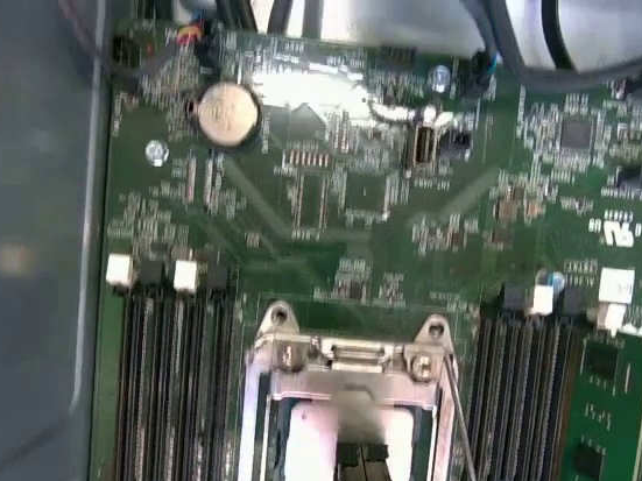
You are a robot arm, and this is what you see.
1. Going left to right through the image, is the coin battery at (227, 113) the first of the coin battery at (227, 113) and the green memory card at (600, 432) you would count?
yes
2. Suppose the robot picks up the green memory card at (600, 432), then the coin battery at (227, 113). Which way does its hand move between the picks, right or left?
left
